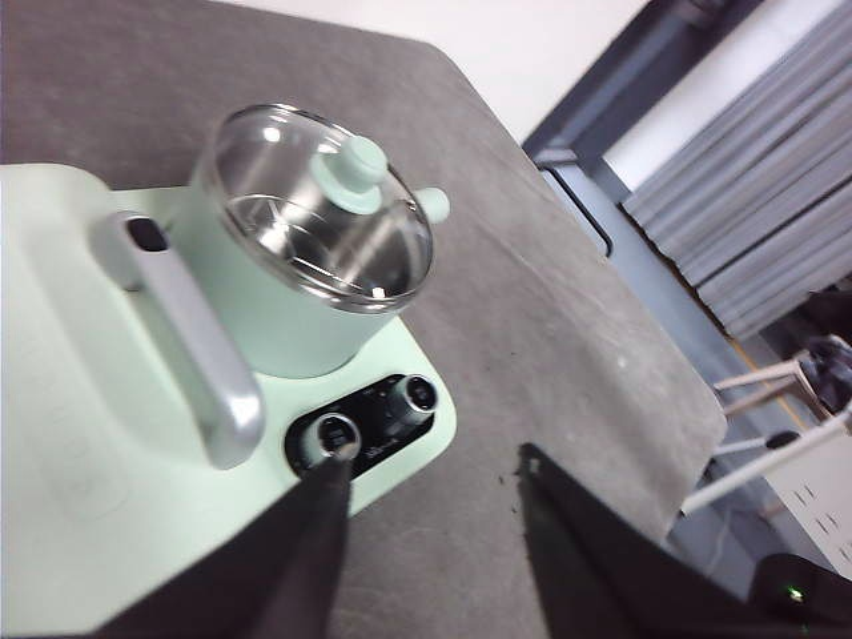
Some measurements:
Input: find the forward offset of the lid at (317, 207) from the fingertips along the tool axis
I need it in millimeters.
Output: around 263 millimeters
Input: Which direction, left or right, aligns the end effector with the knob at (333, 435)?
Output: left
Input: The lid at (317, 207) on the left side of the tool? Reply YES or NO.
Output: YES
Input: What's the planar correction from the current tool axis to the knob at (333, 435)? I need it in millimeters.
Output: left 64 millimeters and down 126 millimeters
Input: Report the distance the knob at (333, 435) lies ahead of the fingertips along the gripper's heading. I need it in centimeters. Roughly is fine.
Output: around 22 centimeters
